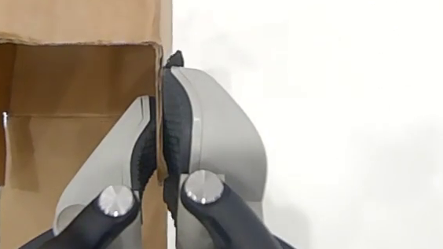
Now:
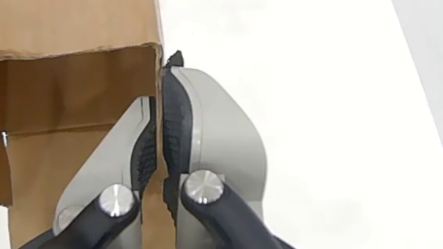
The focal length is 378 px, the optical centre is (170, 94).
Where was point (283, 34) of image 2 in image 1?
out of view
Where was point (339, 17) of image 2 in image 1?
out of view
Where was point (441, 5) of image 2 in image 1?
out of view
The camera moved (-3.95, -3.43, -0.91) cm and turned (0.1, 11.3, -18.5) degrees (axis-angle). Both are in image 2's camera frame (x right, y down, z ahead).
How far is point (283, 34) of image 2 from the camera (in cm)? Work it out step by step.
In image 1: out of view, so can't triangulate
Depth ≈ 36.9 cm
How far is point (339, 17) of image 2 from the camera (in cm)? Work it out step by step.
In image 1: out of view, so can't triangulate
Depth ≈ 37.1 cm
